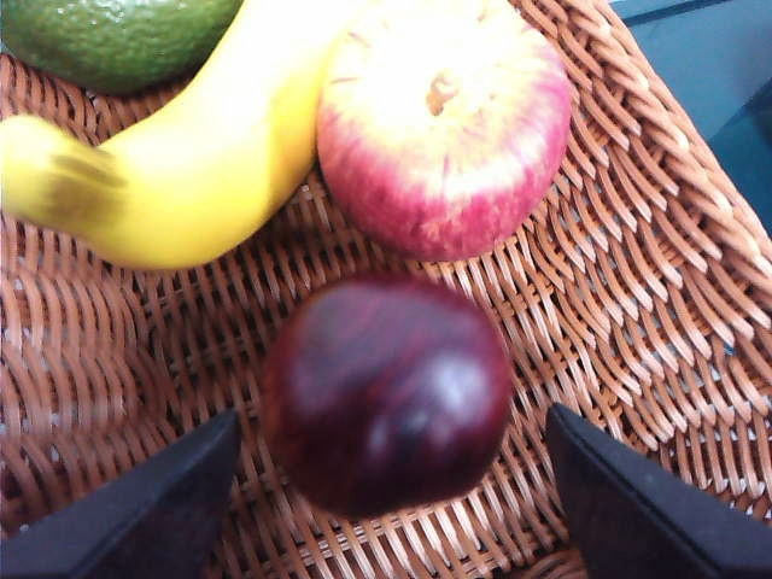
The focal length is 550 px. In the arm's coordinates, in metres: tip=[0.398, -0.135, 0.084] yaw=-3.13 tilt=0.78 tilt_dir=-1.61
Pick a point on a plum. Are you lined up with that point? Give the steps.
Plum: at (387, 392)
Spot straight below the gripper: (399, 421)
Offset right in the picture ~ -0.003 m
Offset up in the picture ~ 0.003 m
Picture right, in the arm's axes = (cos(yaw), sin(yaw)) = (cos(-3.13), sin(-3.13)) = (-1.000, -0.012)
Picture up, in the arm's axes = (-sin(yaw), cos(yaw)) = (0.012, -1.000)
Move = offset right * picture right + offset up * picture up = -0.003 * (-1.000, -0.012) + 0.003 * (0.012, -1.000) = (0.003, -0.003) m
Goal = tip + move = (0.398, -0.135) + (0.003, -0.003) = (0.401, -0.138) m
Length of the move = sqrt(0.003**2 + (-0.003)**2) = 0.004 m
Lined up (within 0.02 m)? 0.004 < 0.02, so yes
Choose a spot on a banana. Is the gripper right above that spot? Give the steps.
Banana: at (181, 181)
Spot straight below the gripper: (399, 421)
Offset right in the picture ~ -0.050 m
Offset up in the picture ~ 0.053 m
Picture right, in the arm's axes = (cos(yaw), sin(yaw)) = (cos(-3.13), sin(-3.13)) = (-1.000, -0.012)
Picture up, in the arm's axes = (-sin(yaw), cos(yaw)) = (0.012, -1.000)
Move = offset right * picture right + offset up * picture up = -0.050 * (-1.000, -0.012) + 0.053 * (0.012, -1.000) = (0.051, -0.052) m
Goal = tip + move = (0.398, -0.135) + (0.051, -0.052) = (0.449, -0.187) m
Length of the move = sqrt(0.051**2 + (-0.052)**2) = 0.073 m
Lined up (within 0.02 m)? 0.073 >= 0.02, so no
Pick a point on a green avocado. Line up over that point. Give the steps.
Green avocado: at (115, 36)
Spot straight below the gripper: (399, 421)
Offset right in the picture ~ -0.083 m
Offset up in the picture ~ 0.113 m
Picture right, in the arm's axes = (cos(yaw), sin(yaw)) = (cos(-3.13), sin(-3.13)) = (-1.000, -0.012)
Picture up, in the arm's axes = (-sin(yaw), cos(yaw)) = (0.012, -1.000)
Move = offset right * picture right + offset up * picture up = -0.083 * (-1.000, -0.012) + 0.113 * (0.012, -1.000) = (0.084, -0.112) m
Goal = tip + move = (0.398, -0.135) + (0.084, -0.112) = (0.482, -0.247) m
Length of the move = sqrt(0.084**2 + (-0.112)**2) = 0.140 m
Lined up before the move (within 0.02 m)? 0.140 >= 0.02, so no
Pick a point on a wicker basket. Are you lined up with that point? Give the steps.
Wicker basket: at (629, 278)
Spot straight below the gripper: (399, 421)
Offset right in the picture ~ 0.071 m
Offset up in the picture ~ 0.046 m
Picture right, in the arm's axes = (cos(yaw), sin(yaw)) = (cos(-3.13), sin(-3.13)) = (-1.000, -0.012)
Picture up, in the arm's axes = (-sin(yaw), cos(yaw)) = (0.012, -1.000)
Move = offset right * picture right + offset up * picture up = 0.071 * (-1.000, -0.012) + 0.046 * (0.012, -1.000) = (-0.070, -0.047) m
Goal = tip + move = (0.398, -0.135) + (-0.070, -0.047) = (0.328, -0.182) m
Length of the move = sqrt((-0.070)**2 + (-0.047)**2) = 0.084 m
Lined up (within 0.02 m)? 0.084 >= 0.02, so no
